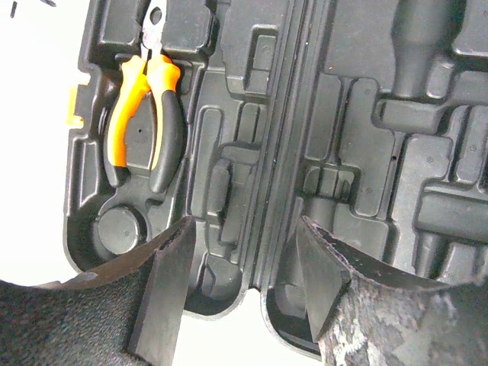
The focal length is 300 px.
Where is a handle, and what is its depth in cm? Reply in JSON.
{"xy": [163, 74], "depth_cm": 19.5}
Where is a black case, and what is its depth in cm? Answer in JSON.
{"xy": [338, 112], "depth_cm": 17.0}
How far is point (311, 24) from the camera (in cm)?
16.8
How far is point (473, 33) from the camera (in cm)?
15.4
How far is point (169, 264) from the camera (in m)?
0.103
